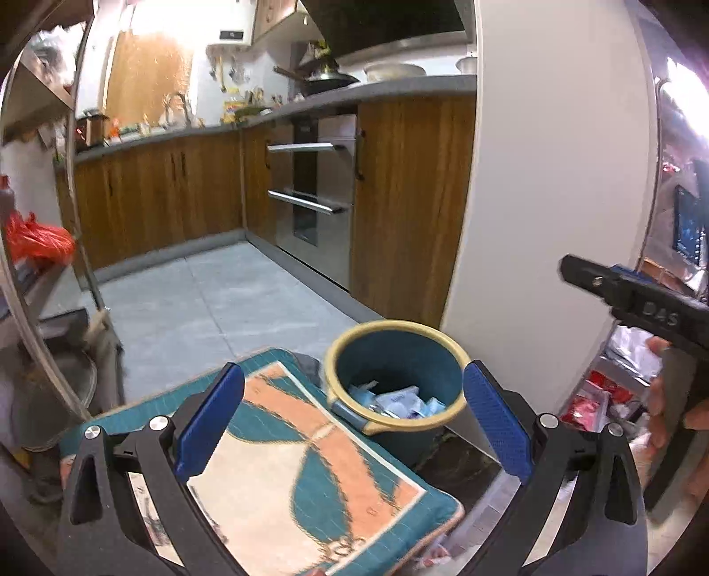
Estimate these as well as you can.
| depth order the oven at x=315, y=186 vs pixel x=535, y=90 - farther | the oven at x=315, y=186 |
| depth order the white wall at x=550, y=177 vs pixel x=198, y=416 - farther | the white wall at x=550, y=177 |
| depth order the grey tiled floor at x=213, y=301 vs pixel x=159, y=232 - farther | pixel x=159, y=232 |
| depth order pixel x=352, y=152 vs pixel x=519, y=106 - farther | pixel x=352, y=152 |
| depth order pixel x=332, y=480 vs pixel x=435, y=338 - farther | pixel x=435, y=338 |
| the grey tiled floor at x=213, y=301–the oven at x=315, y=186 distance | 64.3 cm |
